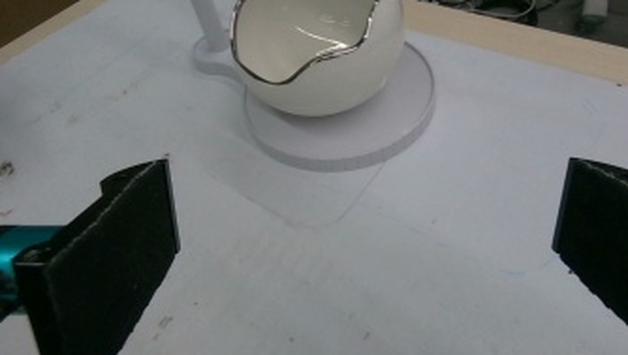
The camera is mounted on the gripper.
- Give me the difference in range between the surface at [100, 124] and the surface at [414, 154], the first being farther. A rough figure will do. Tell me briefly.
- by 8 cm
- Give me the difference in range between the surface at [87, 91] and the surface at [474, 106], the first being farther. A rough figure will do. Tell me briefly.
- by 9 cm
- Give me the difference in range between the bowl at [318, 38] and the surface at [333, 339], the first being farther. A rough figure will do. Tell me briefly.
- by 11 cm
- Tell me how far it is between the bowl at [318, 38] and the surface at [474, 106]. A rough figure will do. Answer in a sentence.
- My estimate is 15 cm.
